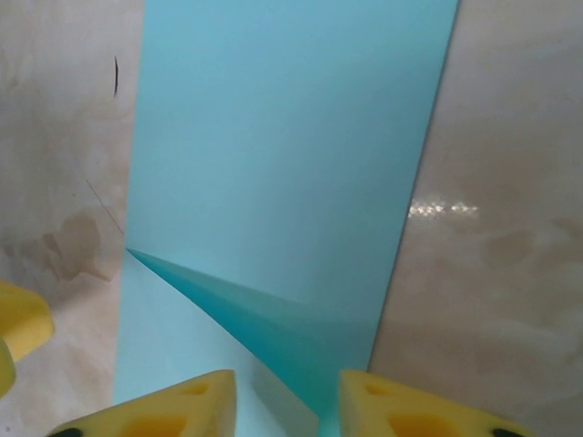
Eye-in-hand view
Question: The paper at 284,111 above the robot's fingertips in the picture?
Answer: yes

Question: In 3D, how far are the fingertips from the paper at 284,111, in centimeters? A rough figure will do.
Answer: 7

